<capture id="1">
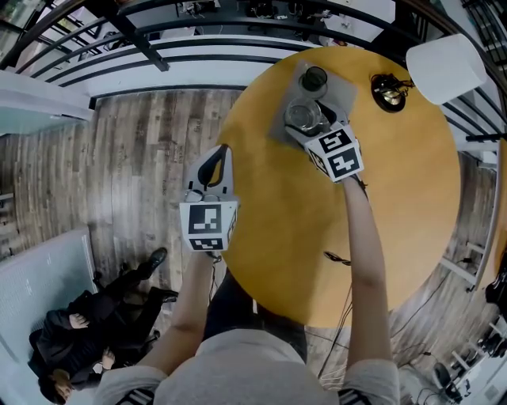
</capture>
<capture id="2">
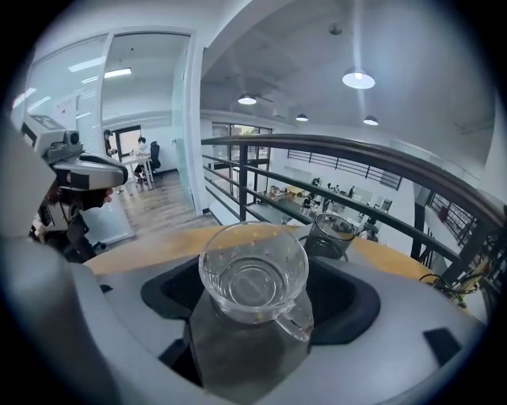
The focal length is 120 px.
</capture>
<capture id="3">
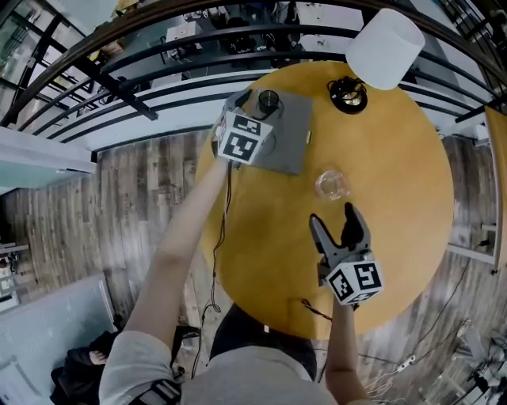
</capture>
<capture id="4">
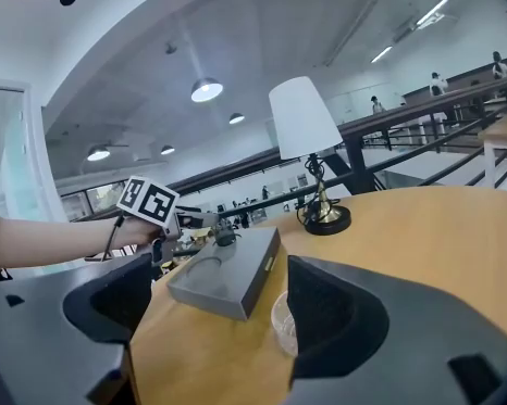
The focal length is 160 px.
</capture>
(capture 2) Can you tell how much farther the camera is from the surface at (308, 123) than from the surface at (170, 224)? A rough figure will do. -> about 3.6 metres
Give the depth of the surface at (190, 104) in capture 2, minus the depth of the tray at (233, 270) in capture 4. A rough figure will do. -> 0.7 metres
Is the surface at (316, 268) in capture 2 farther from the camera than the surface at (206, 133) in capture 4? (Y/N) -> N
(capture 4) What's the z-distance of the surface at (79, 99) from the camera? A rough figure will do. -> about 1.7 metres
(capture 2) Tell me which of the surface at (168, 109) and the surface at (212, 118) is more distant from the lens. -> the surface at (212, 118)
